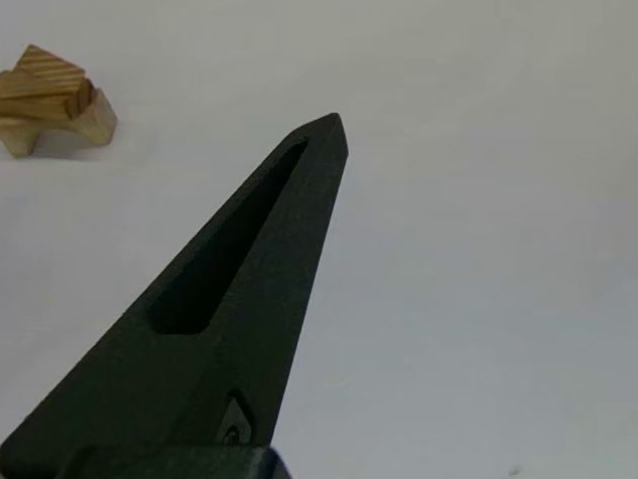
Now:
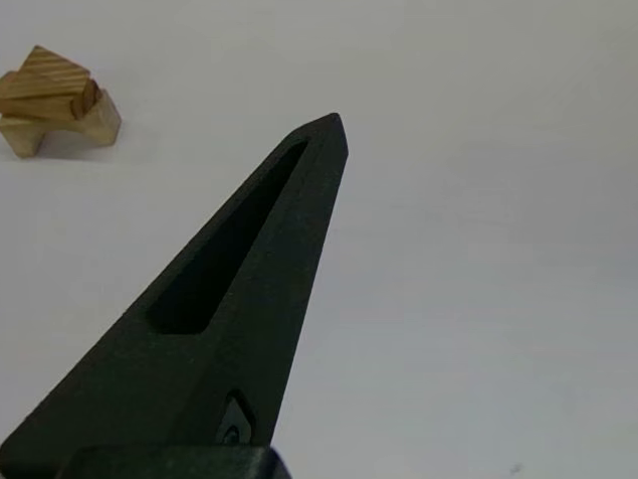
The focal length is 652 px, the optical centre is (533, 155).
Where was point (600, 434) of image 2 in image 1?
[598, 435]
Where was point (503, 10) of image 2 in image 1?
[502, 8]
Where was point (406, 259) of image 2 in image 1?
[404, 259]
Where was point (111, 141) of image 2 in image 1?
[106, 140]
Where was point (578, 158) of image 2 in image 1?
[576, 157]
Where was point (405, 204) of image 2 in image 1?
[403, 204]
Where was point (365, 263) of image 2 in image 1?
[362, 263]
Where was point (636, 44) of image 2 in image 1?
[635, 42]
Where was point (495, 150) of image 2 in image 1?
[494, 149]
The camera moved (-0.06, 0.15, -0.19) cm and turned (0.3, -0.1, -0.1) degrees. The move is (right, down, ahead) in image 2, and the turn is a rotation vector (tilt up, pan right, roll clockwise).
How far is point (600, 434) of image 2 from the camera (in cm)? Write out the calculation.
Match in image 1: (598, 435)
Lens distortion: small
Corrected for the turn = (598, 435) rotated by (-0.3, 0.1, 0.1) degrees = (599, 439)
Disparity in y = 439 - 434 = 5 px, too small to triangulate
Estimated depth ~ 28.6 cm
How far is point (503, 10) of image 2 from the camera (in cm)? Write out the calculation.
Match in image 1: (502, 8)
Lens distortion: small
Corrected for the turn = (502, 8) rotated by (-0.3, 0.1, 0.1) degrees = (503, 12)
Disparity in y = 12 - 10 = 2 px, too small to triangulate
Estimated depth ~ 56.7 cm
